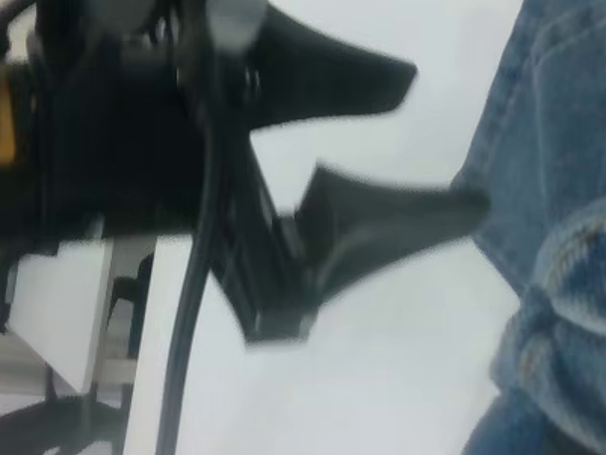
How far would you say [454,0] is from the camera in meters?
0.568

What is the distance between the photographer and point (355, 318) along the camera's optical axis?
0.616m

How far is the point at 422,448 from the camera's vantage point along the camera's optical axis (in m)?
0.523

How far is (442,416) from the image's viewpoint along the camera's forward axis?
511mm

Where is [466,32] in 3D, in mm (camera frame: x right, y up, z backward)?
(97, 116, -550)

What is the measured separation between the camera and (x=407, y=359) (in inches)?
21.74

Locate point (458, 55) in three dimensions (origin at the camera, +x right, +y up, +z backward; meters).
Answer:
(0.093, 0.103, -0.552)

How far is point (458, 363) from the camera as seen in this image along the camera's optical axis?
0.504 meters

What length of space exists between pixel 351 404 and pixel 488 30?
9.91 inches

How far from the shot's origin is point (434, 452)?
512 mm

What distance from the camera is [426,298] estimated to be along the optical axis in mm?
542

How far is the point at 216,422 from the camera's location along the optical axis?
0.804 m

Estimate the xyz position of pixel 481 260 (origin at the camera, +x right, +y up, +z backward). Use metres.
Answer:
(0.096, -0.018, -0.495)
